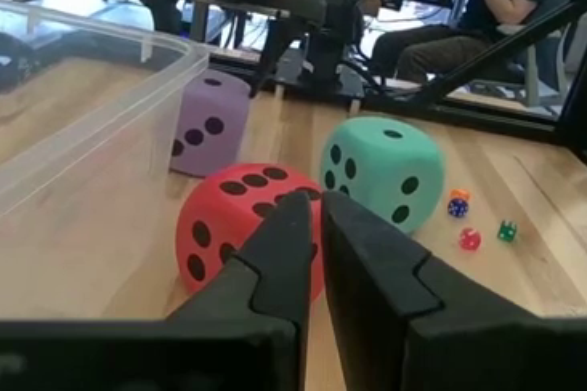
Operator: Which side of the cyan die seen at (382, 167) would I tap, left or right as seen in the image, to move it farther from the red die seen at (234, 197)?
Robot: left
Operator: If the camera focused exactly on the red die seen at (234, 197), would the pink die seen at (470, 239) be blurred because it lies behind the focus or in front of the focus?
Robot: behind the focus
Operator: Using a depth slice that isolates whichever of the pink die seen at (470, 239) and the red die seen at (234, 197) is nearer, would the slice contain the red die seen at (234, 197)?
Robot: yes
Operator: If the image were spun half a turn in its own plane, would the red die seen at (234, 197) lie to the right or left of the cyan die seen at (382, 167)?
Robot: right
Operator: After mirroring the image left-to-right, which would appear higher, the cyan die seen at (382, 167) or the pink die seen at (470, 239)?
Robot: the cyan die
